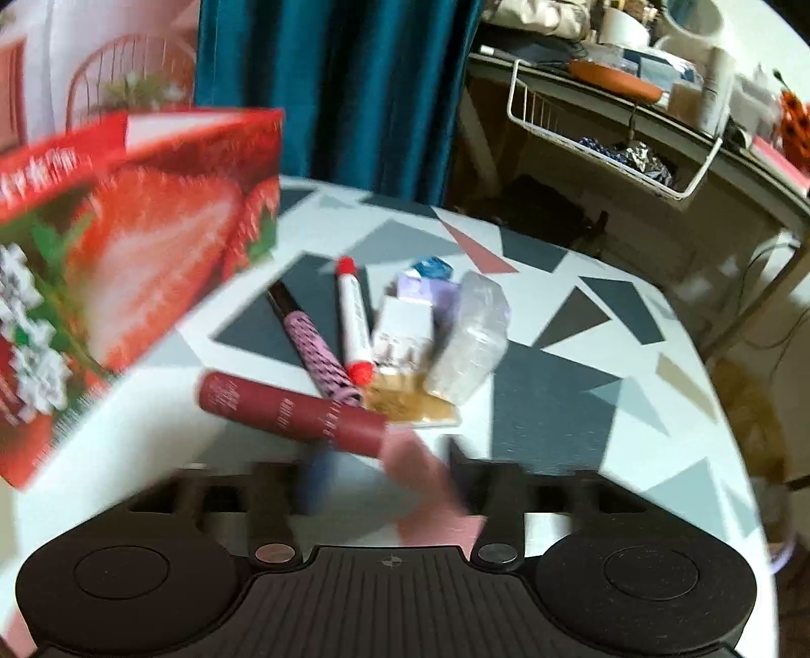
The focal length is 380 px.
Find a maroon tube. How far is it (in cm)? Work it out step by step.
Pixel: (294, 408)
Endpoints: (284, 437), (296, 392)
Apparent span = sqrt((296 - 284)**2 + (437 - 392)**2) = 47 px
True span ~ 2.4 cm
Depth = focal length * true span / apparent span = 380 * 2.4 / 47 = 19.4 cm
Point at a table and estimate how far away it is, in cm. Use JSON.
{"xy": [582, 405], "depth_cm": 24.9}
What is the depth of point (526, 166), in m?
1.042
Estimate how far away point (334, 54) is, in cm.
43.8
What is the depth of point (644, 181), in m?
0.417
